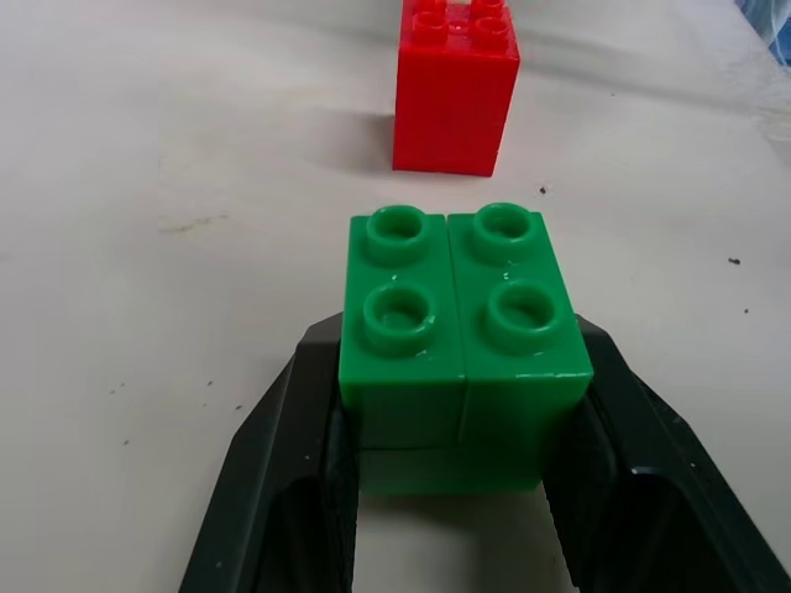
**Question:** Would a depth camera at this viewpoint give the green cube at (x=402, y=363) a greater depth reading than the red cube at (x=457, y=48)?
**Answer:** no

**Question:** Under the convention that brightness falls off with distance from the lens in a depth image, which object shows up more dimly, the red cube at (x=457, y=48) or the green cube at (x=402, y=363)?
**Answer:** the red cube

